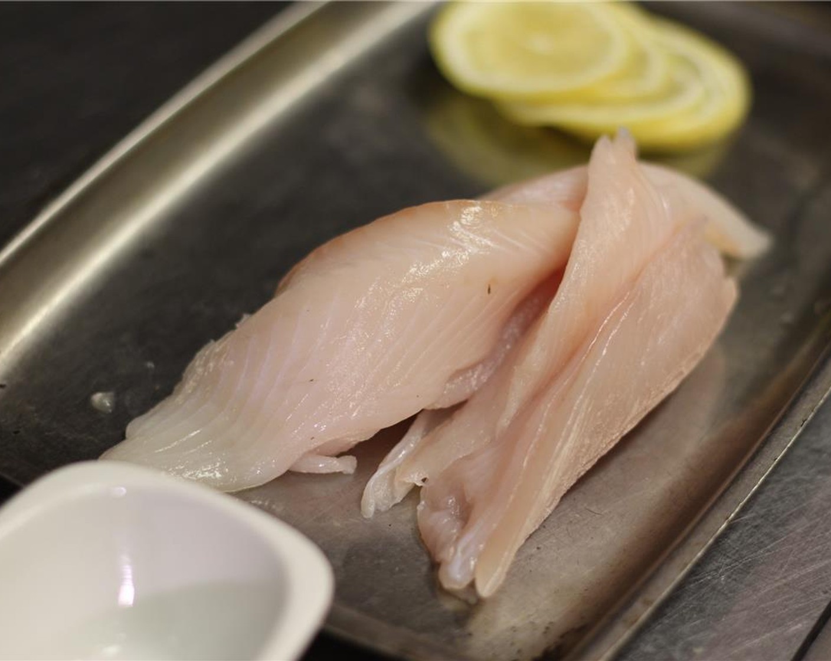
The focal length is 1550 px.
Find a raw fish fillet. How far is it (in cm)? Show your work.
Pixel: (355, 344)
Endpoints: (102, 457), (571, 211)
Size in pixels = √((571 - 102)² + (457 - 211)²) = 530 px
Actual size ≈ 10.4 cm
Depth = focal length × actual size / size in pixels = 1550 × 10.4 / 530 = 30.4 cm
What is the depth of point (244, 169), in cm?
37.8
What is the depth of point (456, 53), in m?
0.407
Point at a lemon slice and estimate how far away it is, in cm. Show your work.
Pixel: (666, 112)
Endpoints: (514, 120), (746, 79)
Size in pixels = √((746 - 514)² + (120 - 79)²) = 236 px
Actual size ≈ 6.0 cm
Depth = focal length × actual size / size in pixels = 1550 × 6.0 / 236 = 39.4 cm
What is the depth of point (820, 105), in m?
0.412
